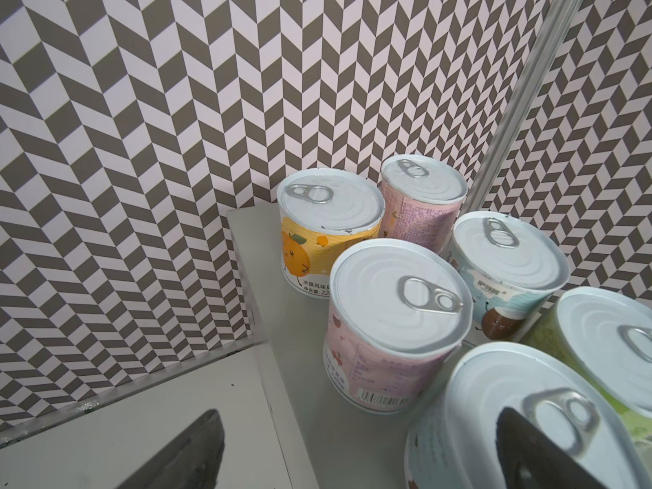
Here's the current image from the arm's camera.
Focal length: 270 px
Taking depth into account, pixel (68, 212) and pixel (511, 267) are 43 cm apart.
Measured point to point, pixel (237, 329) and pixel (36, 216) are 33 cm apart.
The z-distance from the camera to pixel (612, 199) is 45 cm.
Along the camera's viewing axis, pixel (511, 267) is 16 cm out.
The camera's distance to pixel (199, 77) comes out to 31 cm.
Relative to the camera, pixel (36, 216) sits at a depth of 32 cm.
The camera's distance to pixel (111, 436) comes out to 43 cm.
